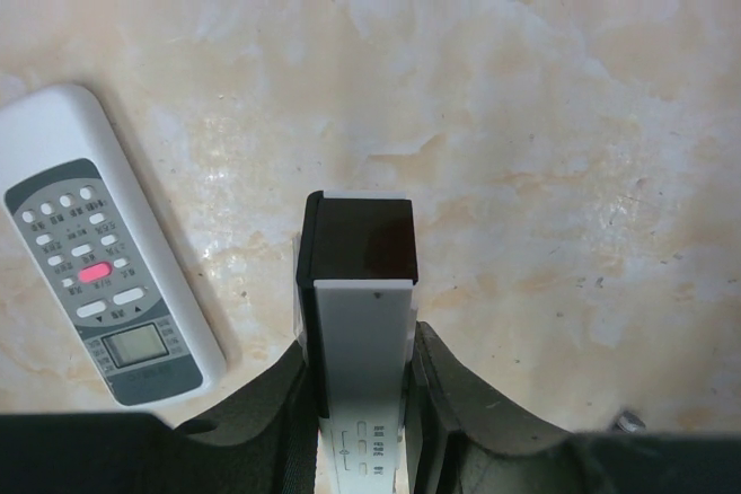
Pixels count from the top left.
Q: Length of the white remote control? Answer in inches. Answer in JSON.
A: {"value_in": 5.1}
